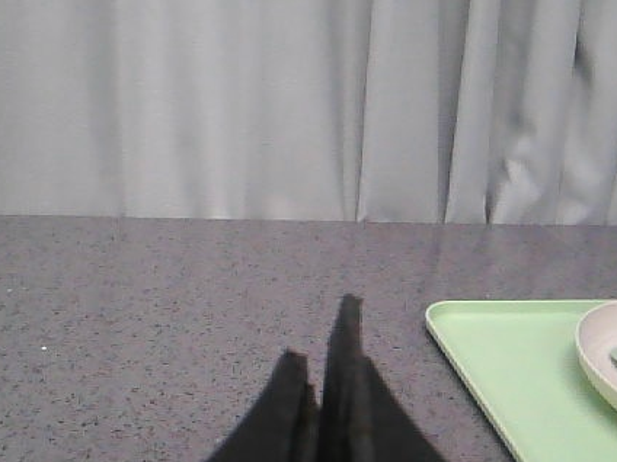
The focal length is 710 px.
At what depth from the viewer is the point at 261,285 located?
64.0 cm

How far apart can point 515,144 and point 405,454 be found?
0.80 m

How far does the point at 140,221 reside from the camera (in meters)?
0.77

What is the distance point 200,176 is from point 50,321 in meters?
0.28

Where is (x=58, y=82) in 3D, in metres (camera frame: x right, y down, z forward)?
(-0.245, -0.146, 0.717)

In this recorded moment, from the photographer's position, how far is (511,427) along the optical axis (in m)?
0.46

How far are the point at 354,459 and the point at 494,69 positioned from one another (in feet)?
2.49

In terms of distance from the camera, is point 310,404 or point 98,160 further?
point 98,160

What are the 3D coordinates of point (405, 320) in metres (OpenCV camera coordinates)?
(0.081, 0.075, 0.595)

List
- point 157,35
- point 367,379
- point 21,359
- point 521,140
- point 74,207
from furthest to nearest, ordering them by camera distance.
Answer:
1. point 521,140
2. point 74,207
3. point 157,35
4. point 21,359
5. point 367,379

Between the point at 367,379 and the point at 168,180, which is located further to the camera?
the point at 168,180

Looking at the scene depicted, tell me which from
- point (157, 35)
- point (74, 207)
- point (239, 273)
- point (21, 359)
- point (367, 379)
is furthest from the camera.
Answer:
point (74, 207)

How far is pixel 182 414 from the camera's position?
0.45 metres

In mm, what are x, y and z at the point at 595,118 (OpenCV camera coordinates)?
(340, -133, 840)

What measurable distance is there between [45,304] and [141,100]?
255 millimetres

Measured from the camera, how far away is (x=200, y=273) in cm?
65.4

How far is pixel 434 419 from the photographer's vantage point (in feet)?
1.52

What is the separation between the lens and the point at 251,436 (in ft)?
0.30

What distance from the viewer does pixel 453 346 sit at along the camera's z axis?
0.55 metres

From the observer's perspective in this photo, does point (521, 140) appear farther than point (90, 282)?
Yes

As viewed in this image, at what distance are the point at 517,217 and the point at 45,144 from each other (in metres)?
0.54

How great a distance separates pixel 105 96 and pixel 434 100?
0.35 metres

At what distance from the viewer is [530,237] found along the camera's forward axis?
32.35 inches
